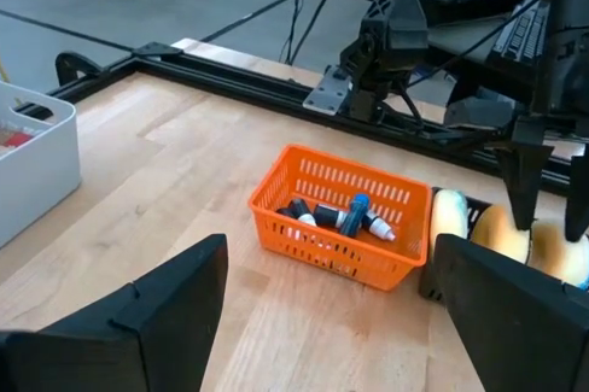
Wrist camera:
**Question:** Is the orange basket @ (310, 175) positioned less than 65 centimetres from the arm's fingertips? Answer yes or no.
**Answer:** yes

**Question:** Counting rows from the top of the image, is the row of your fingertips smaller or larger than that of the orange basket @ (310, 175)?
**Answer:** The row number is larger for the fingertips.

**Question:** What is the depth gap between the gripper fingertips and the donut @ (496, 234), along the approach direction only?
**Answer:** About 19.9 centimetres along the axis.

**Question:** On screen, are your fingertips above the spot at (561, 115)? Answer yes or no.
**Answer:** No.

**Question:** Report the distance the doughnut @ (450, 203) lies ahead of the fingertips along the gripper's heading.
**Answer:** 20.8 centimetres ahead.

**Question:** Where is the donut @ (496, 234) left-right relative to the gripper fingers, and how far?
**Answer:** Close to 16.1 centimetres to the right.

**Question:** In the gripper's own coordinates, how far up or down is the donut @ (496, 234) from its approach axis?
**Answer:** The up/down move of the end effector in its own frame that lines it up with the donut @ (496, 234) is 10.2 centimetres down.

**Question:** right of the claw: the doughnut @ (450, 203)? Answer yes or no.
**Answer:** yes

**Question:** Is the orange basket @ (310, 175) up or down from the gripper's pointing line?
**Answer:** Move the gripper down.

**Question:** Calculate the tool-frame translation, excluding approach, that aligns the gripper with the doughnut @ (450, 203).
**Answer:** Move the gripper 12.2 centimetres to the right and 7.7 centimetres down.

